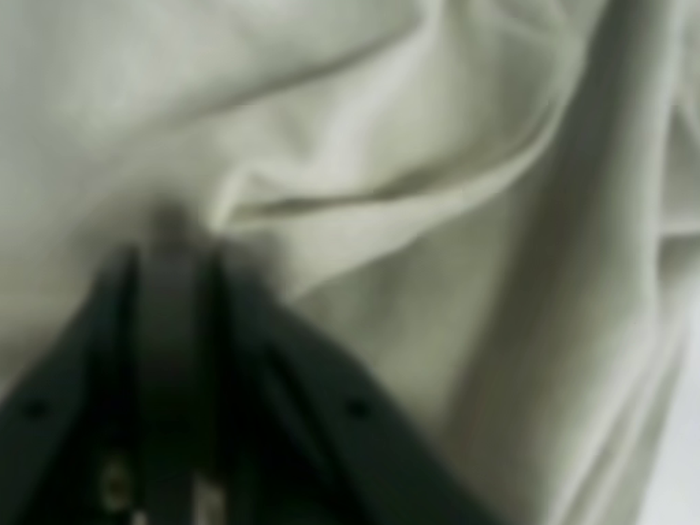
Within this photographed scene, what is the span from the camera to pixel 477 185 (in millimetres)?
124

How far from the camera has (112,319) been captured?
0.09 meters

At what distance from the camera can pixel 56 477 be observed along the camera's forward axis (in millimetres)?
72

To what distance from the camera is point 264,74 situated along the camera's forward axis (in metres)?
0.12

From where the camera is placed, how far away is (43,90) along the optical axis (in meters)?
0.13

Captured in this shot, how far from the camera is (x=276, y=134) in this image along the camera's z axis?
0.387 feet

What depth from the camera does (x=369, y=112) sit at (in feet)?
0.40

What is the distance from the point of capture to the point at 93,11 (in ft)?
0.42

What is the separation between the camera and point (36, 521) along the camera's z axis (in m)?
0.07
